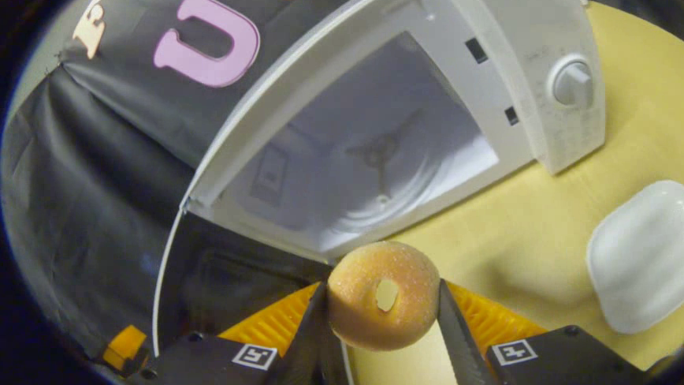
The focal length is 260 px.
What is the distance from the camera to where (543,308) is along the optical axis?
0.16 m

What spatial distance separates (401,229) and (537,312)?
0.21m

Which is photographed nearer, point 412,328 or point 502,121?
point 412,328

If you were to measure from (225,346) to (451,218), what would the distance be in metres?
0.29

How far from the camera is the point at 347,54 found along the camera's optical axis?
0.448ft

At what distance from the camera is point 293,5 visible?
0.38 m

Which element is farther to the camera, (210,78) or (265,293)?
(210,78)

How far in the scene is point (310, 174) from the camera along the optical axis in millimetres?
420

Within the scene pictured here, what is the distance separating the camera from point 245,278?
262mm

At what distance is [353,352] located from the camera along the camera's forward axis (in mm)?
285

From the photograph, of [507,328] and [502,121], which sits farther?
[502,121]

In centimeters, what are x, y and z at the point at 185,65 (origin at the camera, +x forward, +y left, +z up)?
(46.3, 41.8, 35.3)

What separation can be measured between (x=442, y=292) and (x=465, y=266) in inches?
6.16

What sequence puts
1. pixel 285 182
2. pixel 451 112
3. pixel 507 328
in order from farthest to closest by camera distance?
pixel 285 182 → pixel 451 112 → pixel 507 328

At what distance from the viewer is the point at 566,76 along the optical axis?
0.10 m

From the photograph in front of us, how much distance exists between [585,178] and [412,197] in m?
0.21

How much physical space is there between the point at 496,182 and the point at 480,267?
120 millimetres

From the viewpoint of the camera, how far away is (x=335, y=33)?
0.12 metres

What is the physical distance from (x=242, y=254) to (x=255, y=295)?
5.7 centimetres

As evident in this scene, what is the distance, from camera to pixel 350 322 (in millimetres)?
119

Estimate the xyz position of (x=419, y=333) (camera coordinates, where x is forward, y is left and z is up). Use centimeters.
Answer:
(11.2, -3.9, -8.8)

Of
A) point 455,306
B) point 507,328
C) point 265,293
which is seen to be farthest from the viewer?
point 265,293

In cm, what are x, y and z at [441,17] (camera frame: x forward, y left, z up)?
(11.0, -5.7, 12.4)
